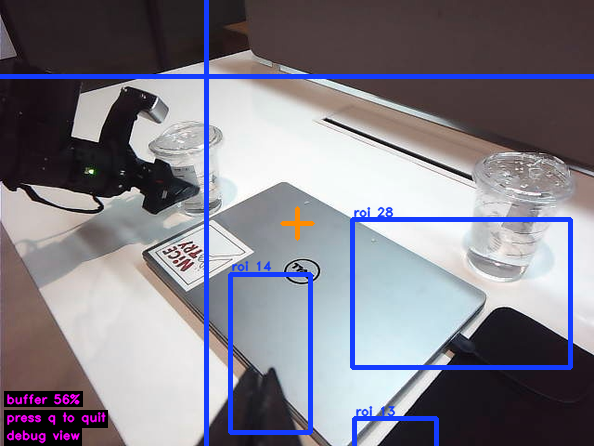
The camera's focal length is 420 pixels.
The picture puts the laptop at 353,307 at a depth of 428 mm.
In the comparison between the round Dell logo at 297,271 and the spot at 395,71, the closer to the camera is the round Dell logo at 297,271.
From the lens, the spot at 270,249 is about 503 mm away.
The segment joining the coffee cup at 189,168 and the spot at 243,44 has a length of 2614 mm.
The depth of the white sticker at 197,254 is 499 mm.
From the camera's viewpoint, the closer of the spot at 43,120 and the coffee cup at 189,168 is the spot at 43,120.
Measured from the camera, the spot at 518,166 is 440 mm away.
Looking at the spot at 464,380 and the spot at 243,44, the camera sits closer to the spot at 464,380.
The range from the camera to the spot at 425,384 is 377 mm.
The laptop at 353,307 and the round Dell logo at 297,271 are 78 mm apart.
